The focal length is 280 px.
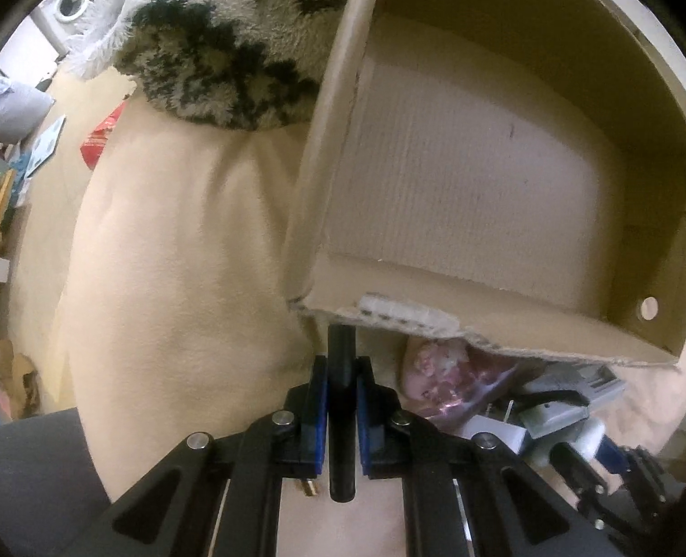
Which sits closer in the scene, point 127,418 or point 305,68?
point 127,418

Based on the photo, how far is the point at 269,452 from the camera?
0.197 feet

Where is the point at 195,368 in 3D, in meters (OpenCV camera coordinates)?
(-0.069, 0.042, 0.113)

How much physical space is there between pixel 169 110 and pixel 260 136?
7.9cm

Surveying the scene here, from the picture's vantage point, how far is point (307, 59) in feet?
0.394

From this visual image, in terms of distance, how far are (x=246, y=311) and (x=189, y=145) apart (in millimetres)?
104

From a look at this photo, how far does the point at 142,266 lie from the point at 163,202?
0.119ft

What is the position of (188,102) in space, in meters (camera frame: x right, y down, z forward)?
(-0.101, -0.118, 0.135)

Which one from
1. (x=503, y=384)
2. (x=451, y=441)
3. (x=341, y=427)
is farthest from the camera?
(x=503, y=384)

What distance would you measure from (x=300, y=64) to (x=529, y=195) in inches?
6.15

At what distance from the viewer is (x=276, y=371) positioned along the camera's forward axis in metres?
0.117

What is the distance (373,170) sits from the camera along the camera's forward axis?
0.129 metres

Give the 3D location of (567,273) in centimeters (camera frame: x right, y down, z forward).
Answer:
(14.7, -0.5, 13.9)

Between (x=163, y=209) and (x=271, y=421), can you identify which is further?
(x=163, y=209)

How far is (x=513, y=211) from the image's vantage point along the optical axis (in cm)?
13.7

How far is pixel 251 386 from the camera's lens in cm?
11.4

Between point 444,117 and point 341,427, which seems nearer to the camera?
point 341,427

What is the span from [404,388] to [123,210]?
0.598 feet

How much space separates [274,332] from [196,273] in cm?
4.8

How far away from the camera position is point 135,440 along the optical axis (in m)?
0.101

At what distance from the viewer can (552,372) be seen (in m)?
0.121

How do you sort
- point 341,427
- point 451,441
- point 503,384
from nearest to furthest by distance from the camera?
point 451,441, point 341,427, point 503,384

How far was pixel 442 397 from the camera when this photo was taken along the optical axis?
4.76 inches
